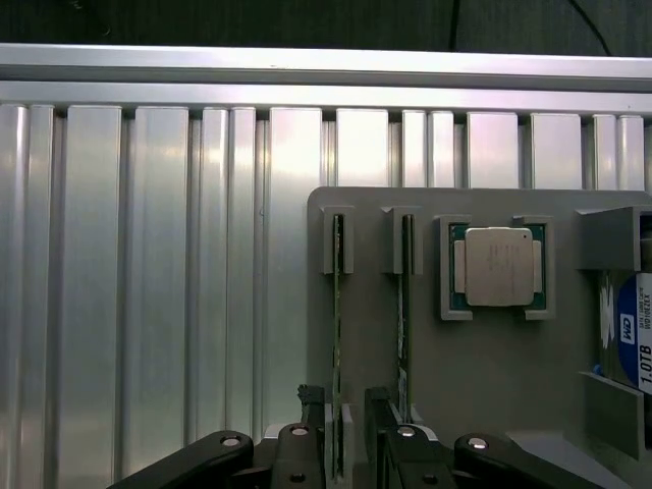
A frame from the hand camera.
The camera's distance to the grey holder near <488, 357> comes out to 22.9 cm.
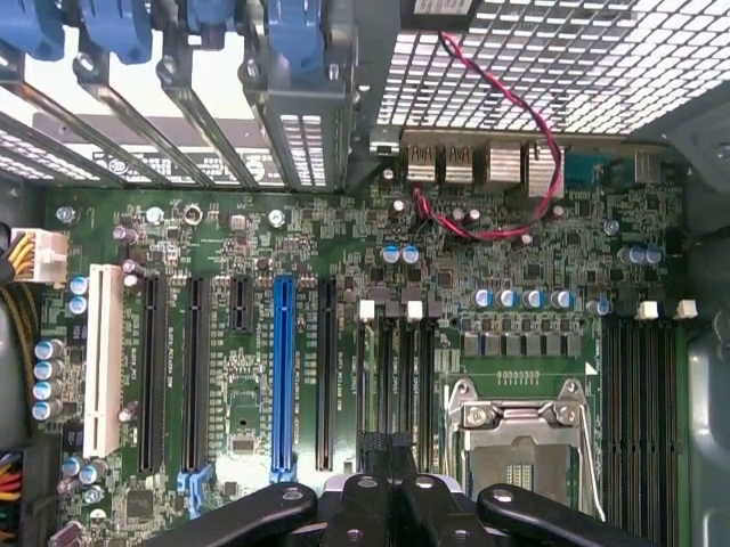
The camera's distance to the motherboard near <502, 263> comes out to 22.9 cm.
